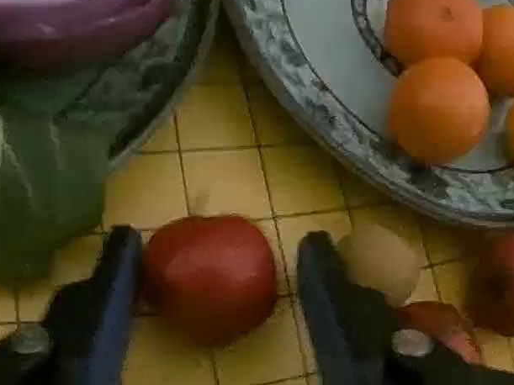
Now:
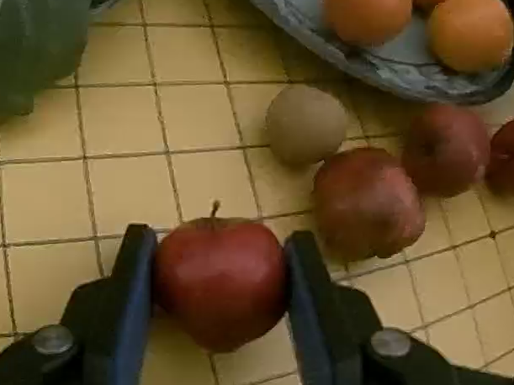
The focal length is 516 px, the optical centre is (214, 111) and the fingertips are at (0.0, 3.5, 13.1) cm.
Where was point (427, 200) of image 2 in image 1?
[497, 339]
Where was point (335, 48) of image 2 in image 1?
[399, 168]
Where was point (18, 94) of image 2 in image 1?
[30, 260]
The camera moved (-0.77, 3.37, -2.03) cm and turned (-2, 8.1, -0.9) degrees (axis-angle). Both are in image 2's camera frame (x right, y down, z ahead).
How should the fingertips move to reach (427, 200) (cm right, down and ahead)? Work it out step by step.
In image 1: (497, 339)
Lens distortion: too large to triangulate
Estimated depth ≈ 16.8 cm
Right of the camera ≈ 7.5 cm
Down from the camera ≈ 3.1 cm
Offset = (right, down, depth) - fingertips = (7.5, 3.1, 16.8) - (0.0, 3.5, 13.1) = (7.5, -0.4, 3.7) cm
Between the fingers? no
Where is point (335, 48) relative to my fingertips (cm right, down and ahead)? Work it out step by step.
In image 1: (399, 168)
Lens distortion: small
Corrected for the turn = (399, 168) rotated by (2, -8.1, 0.9) degrees = (319, 150)
Disparity in y = 150 - 48 = 102 px
Pixels from centre = 150 - 111 = 39 px
Depth = (focal length × move down - pixels from centre × move ahead) / disparity = (516 × 3.37 - 39 × (-2.03)) / 102 = (1738.92 - (-79.17)) / 102 = 1818.09 / 102 = 17.8 cm
Right of the camera = (x - centre x) × depth / focal length = (335 - 214) × 17.8 / 516 = 4.2 cm
Down from the camera = (y - centre y) × depth / focal length = (48 - 111) × 17.8 / 516 = -2.2 cm
Offset = (right, down, depth) - fingertips = (4.2, -2.2, 17.8) - (0.0, 3.5, 13.1) = (4.2, -5.7, 4.7) cm
Between the fingers? no
